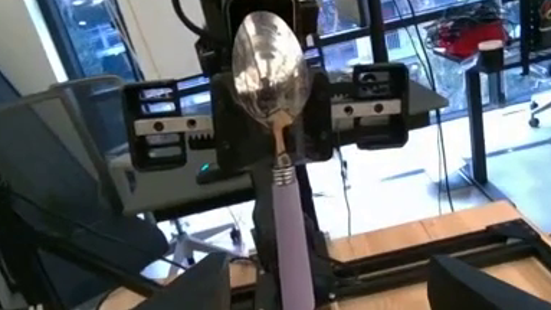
Could you work out the distance between the spot at pixel x=540, y=84 and the spot at pixel x=430, y=55?
(A) 1.17 metres
(B) 0.57 metres
A
Estimate, in the real 3D scene, the distance from the spot at pixel x=117, y=42 to the spot at pixel x=245, y=179.
(A) 1.60 metres
(B) 2.72 metres
(C) 0.94 metres
B
camera to the spot at pixel x=130, y=20 distance pls
(A) 1.06 metres
(B) 0.64 metres
(C) 1.78 metres
(D) 2.99 metres
D
From the camera, how far is the spot at pixel x=245, y=179?
(A) 0.28 metres
(B) 0.55 metres
(C) 2.17 metres
(D) 1.09 metres
D
Which of these is closer to the viewer: the spot at pixel x=456, y=294 or the spot at pixel x=540, y=84?
(A) the spot at pixel x=540, y=84
(B) the spot at pixel x=456, y=294
B
The spot at pixel x=56, y=189 is how far from the camera?
(A) 1.95 metres
(B) 1.37 metres
A
